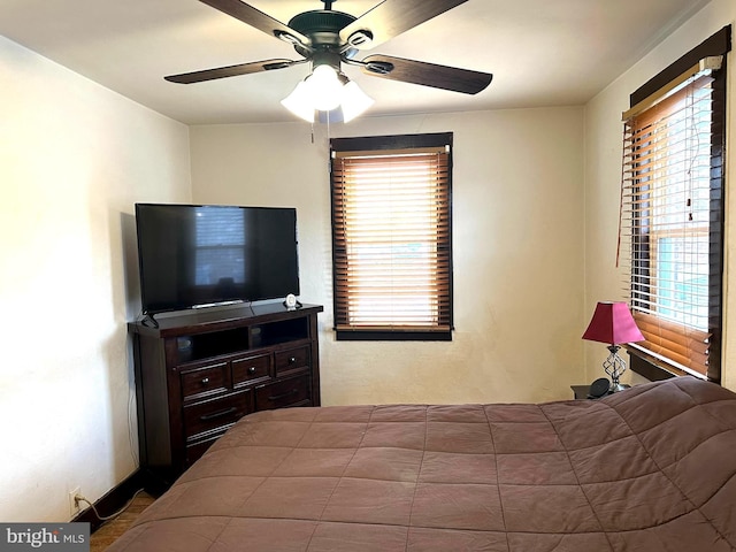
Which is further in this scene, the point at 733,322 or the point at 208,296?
the point at 208,296

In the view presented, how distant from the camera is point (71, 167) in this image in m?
2.53

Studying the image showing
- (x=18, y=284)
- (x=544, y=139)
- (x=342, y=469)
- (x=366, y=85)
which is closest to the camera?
(x=342, y=469)

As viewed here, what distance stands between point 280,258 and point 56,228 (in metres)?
1.40

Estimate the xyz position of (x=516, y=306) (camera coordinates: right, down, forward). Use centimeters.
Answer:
(107, 22, 355)

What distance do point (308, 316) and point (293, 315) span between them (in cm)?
13

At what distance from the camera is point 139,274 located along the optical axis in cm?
288

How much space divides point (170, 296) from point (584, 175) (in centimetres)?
284

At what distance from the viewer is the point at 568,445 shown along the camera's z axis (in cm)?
175

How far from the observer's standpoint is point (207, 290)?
3.12m

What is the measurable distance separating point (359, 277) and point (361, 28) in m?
2.27

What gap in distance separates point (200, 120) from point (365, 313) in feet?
6.05

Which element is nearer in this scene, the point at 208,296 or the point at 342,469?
the point at 342,469

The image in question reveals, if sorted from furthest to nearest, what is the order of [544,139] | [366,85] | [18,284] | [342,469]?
[544,139] → [366,85] → [18,284] → [342,469]

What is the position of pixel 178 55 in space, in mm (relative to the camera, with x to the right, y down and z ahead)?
(-902, -1050, 2361)

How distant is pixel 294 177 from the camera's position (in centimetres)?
369

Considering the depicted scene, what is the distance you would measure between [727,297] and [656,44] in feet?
4.17

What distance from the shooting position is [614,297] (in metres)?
2.96

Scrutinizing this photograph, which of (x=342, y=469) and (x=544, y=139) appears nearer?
(x=342, y=469)

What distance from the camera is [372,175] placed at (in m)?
3.60

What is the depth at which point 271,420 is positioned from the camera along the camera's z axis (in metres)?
2.12

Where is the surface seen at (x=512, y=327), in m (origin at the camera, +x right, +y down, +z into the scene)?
(1.04, 0.37, 3.57)

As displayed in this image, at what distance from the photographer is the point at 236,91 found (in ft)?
9.61
